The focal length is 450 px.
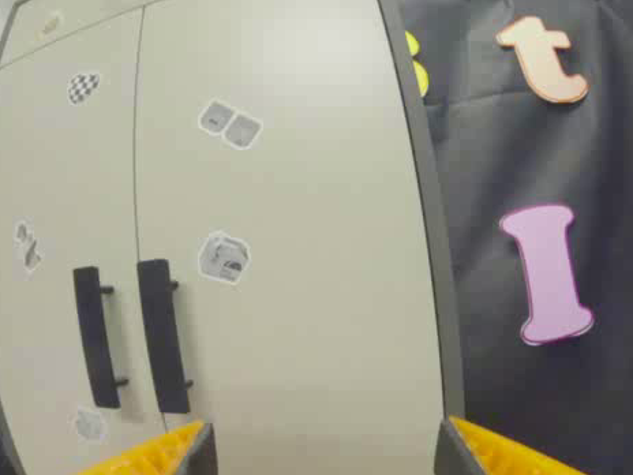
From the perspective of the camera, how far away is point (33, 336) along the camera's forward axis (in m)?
0.398

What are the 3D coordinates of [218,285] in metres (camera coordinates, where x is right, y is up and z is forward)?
(-0.083, -0.046, 0.361)

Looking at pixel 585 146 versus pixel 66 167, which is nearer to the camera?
pixel 66 167

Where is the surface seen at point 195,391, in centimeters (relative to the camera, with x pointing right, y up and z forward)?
(-10.8, -15.4, 35.6)

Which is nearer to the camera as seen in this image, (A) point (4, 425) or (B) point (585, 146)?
(A) point (4, 425)

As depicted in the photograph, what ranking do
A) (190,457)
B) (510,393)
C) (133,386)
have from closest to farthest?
1. (190,457)
2. (133,386)
3. (510,393)

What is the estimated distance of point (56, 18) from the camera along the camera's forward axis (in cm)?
45.5

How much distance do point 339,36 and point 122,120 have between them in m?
0.233

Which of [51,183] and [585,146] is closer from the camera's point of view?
[51,183]

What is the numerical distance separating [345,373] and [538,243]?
658mm

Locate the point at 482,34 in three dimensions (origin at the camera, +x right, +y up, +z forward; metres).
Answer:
(0.403, 0.570, 0.915)

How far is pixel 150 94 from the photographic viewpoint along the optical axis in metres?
0.398

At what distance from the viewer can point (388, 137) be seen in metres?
0.345

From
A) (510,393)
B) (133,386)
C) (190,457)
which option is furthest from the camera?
(510,393)

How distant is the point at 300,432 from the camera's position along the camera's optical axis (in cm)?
33.4

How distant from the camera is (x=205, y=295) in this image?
36.3 centimetres

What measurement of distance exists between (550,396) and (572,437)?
14.2 centimetres

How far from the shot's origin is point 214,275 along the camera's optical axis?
0.363m

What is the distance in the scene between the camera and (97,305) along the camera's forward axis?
1.135 feet

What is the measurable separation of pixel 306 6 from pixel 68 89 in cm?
28.8

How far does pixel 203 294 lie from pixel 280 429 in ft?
0.484

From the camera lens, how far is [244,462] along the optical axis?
341 millimetres

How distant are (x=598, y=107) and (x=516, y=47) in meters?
0.252
